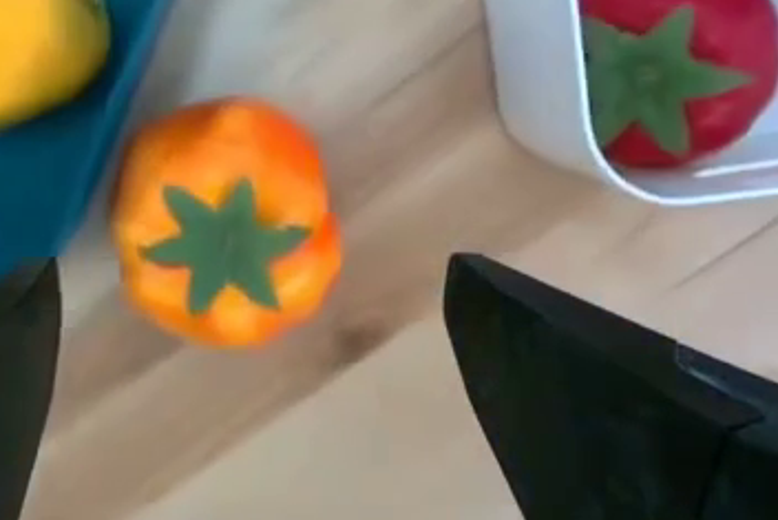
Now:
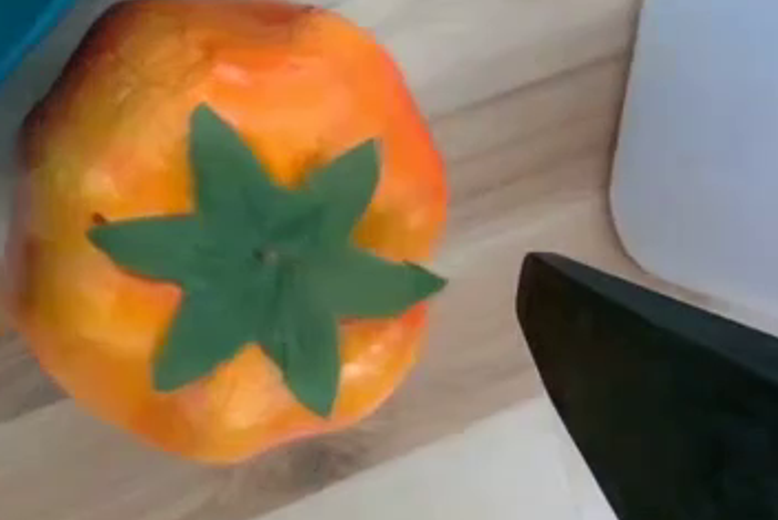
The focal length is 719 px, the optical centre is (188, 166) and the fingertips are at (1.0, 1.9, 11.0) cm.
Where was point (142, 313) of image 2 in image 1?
[175, 283]
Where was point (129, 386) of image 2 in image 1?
[182, 317]
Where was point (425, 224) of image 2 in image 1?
[296, 204]
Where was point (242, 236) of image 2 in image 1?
[208, 237]
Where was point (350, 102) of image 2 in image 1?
[240, 154]
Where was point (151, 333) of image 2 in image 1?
[182, 291]
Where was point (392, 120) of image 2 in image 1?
[266, 154]
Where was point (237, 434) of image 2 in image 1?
[242, 329]
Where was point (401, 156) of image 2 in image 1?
[274, 173]
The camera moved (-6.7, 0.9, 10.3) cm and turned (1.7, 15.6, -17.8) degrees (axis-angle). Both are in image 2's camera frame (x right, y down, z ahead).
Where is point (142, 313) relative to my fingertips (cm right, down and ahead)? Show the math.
Same point in image 1: (175, 283)
Lens distortion: small
Without the rotation = (175, 283) rotated by (-1.7, -15.6, 17.8) degrees = (-66, 270)
Parallax in x = -66 - 142 = -208 px
Pixels from centre = -66 - 188 = -254 px
Depth = (focal length * move right - pixels from centre * move ahead) / parallax = (719 * (-6.7) - (-254) * 10.3) / (-208) = (-4817.3 - (-2616.2)) / (-208) = -2201.1 / (-208) = 10.6 cm
Right of the camera = (x - centre x) * depth / focal length = (142 - 188) * 10.6 / 719 = -0.7 cm
Down from the camera = (y - centre y) * depth / focal length = (313 - 166) * 10.6 / 719 = 2.2 cm
Offset = (right, down, depth) - fingertips = (-0.7, 2.2, 10.6) - (1.0, 1.9, 11.0) = (-1.7, 0.3, -0.4) cm
Would closing now pinch that exact spot? yes
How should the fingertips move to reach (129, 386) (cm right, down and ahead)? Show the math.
Same point in image 1: (182, 317)
Lens distortion: small
Without the rotation = (182, 317) rotated by (-1.7, -15.6, 17.8) degrees = (-70, 306)
Parallax in x = -70 - 129 = -199 px
Pixels from centre = -70 - 188 = -258 px
Depth = (focal length * move right - pixels from centre * move ahead) / parallax = (719 * (-6.7) - (-258) * 10.3) / (-199) = (-4817.3 - (-2657.4)) / (-199) = -2159.9 / (-199) = 10.9 cm
Right of the camera = (x - centre x) * depth / focal length = (129 - 188) * 10.9 / 719 = -0.9 cm
Down from the camera = (y - centre y) * depth / focal length = (386 - 166) * 10.9 / 719 = 3.3 cm
Offset = (right, down, depth) - fingertips = (-0.9, 3.3, 10.9) - (1.0, 1.9, 11.0) = (-1.9, 1.4, -0.1) cm
Would closing now pinch that exact spot? maybe
